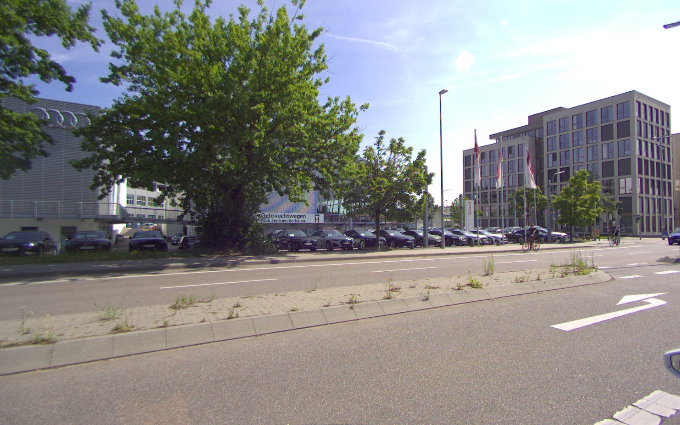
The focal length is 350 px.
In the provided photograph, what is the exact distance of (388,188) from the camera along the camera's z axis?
22545mm

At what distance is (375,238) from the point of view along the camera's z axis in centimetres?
2278

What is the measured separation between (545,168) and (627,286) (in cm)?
8338

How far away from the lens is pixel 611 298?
21.2ft

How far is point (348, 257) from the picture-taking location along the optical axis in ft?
52.9

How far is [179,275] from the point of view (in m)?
9.58

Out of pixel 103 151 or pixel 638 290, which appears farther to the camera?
pixel 103 151

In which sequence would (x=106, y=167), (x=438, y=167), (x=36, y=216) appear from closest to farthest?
(x=106, y=167), (x=438, y=167), (x=36, y=216)

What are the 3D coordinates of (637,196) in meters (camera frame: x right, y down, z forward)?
(56.69, -3.54, 67.11)

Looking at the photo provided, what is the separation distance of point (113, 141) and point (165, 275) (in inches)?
321

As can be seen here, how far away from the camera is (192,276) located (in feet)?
31.1

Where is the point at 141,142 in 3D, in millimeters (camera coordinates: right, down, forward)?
(-7985, -2762, 13833)

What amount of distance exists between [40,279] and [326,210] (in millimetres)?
31467

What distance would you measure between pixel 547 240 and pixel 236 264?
91.6 ft

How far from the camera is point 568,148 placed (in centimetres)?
7549

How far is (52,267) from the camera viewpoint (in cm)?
1130

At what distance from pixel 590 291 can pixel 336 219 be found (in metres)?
34.1

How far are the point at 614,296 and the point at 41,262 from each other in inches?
655

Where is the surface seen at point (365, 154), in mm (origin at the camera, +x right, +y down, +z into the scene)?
(1396, -3522, 21081)

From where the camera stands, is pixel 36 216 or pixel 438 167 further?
pixel 36 216

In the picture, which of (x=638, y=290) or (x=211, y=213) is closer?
(x=638, y=290)

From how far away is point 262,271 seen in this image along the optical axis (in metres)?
10.4

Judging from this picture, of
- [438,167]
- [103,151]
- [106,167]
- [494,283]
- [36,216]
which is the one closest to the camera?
[494,283]
